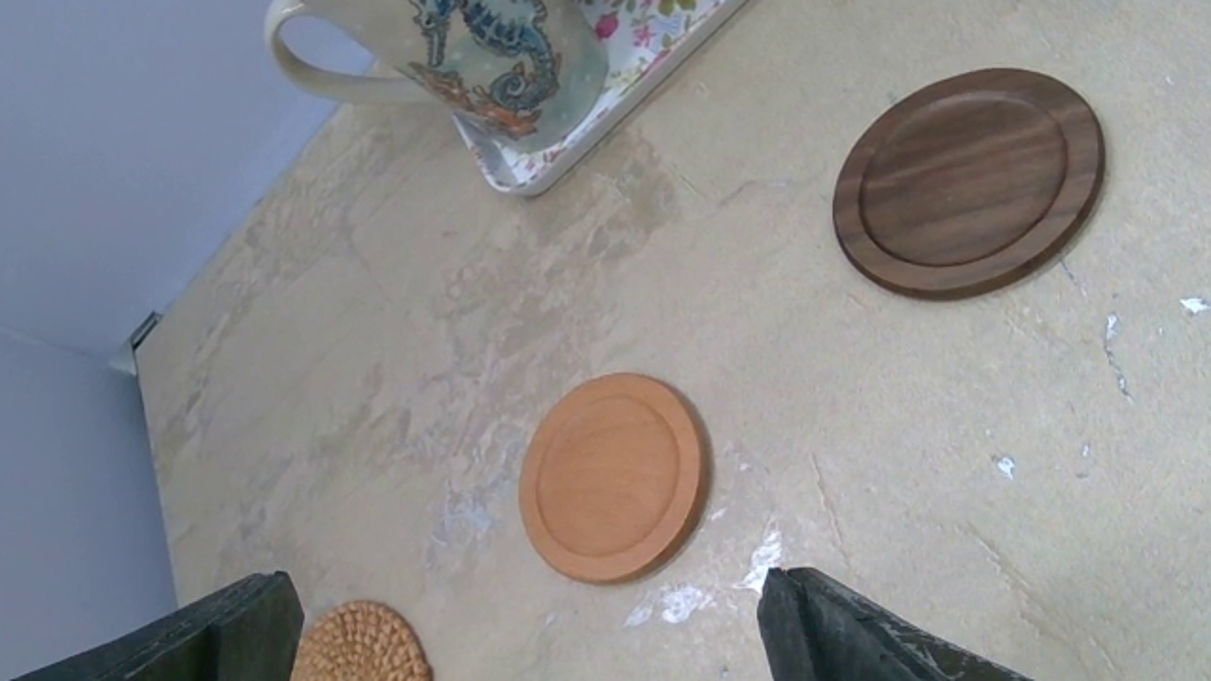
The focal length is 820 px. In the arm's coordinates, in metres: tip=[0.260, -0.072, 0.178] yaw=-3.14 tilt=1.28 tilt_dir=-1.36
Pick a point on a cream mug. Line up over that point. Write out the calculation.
Cream mug: pixel (494, 48)
Where the gripper would land: (830, 673)
Offset right in the picture ~ -0.094 m
Offset up in the picture ~ 0.267 m
Picture right, in the arm's axes = (cos(yaw), sin(yaw)) = (cos(-3.14), sin(-3.14)) = (-1.000, -0.002)
Picture up, in the arm's axes = (-sin(yaw), cos(yaw)) = (0.002, -1.000)
Move = offset right * picture right + offset up * picture up = -0.094 * (-1.000, -0.002) + 0.267 * (0.002, -1.000) = (0.095, -0.267) m
New position = tip + move = (0.260, -0.072) + (0.095, -0.267) = (0.355, -0.339) m
Length of the move = sqrt(0.095**2 + (-0.267)**2) = 0.283 m
Lined up before the move (within 0.02 m)? 0.283 >= 0.02, so no
